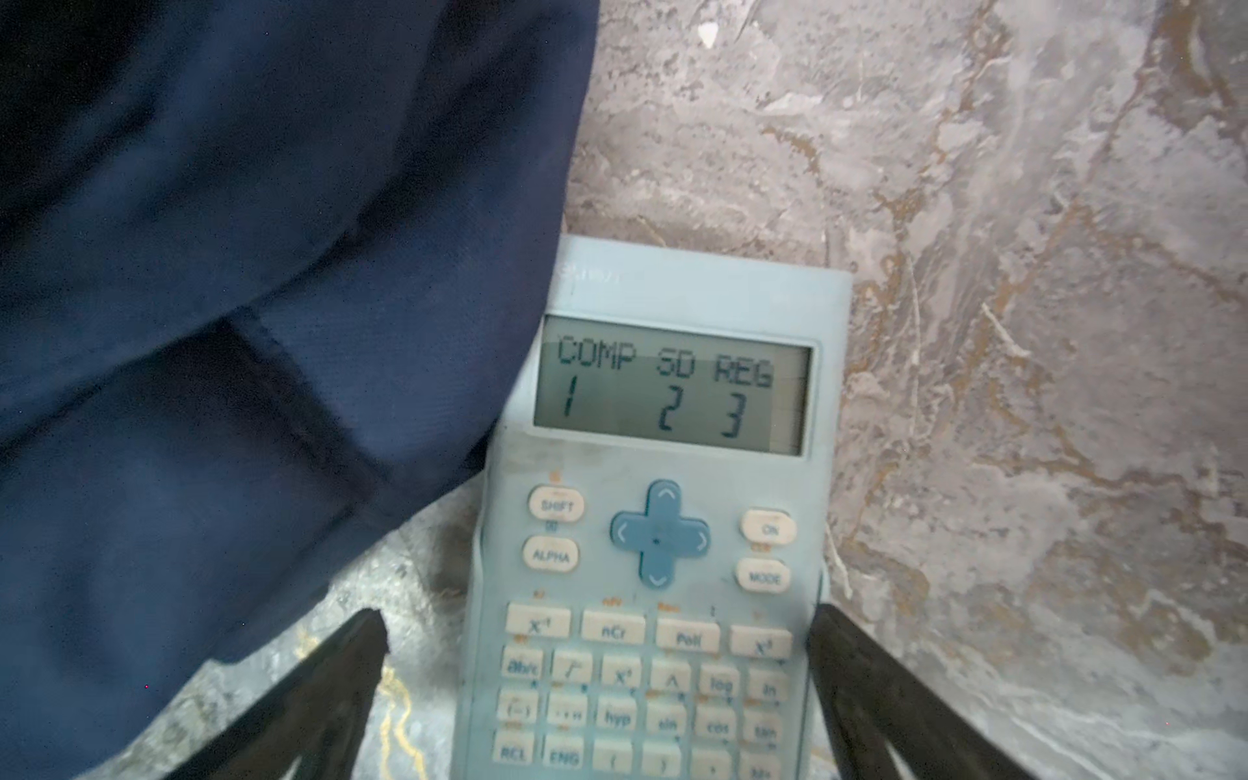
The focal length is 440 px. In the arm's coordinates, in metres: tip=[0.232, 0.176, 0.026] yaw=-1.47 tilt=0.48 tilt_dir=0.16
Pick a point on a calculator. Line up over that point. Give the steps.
Calculator: pixel (647, 586)
Going straight down, the gripper lands at: (588, 630)
Error right in the picture ≈ 0.013 m
Error up in the picture ≈ 0.010 m
Picture right, in the arm's axes = (cos(yaw), sin(yaw)) = (cos(-1.47), sin(-1.47)) = (0.101, -0.995)
Picture up, in the arm's axes = (-sin(yaw), cos(yaw)) = (0.995, 0.101)
Move = error right · picture right + error up · picture up = 0.013 · (0.101, -0.995) + 0.010 · (0.995, 0.101) = (0.011, -0.012) m
Goal = tip + move = (0.232, 0.176) + (0.011, -0.012) = (0.243, 0.164) m
Length of the move = √(0.011² + (-0.012)²) = 0.016 m
Already lined up (within 0.02 m)? 0.016 < 0.02, so yes
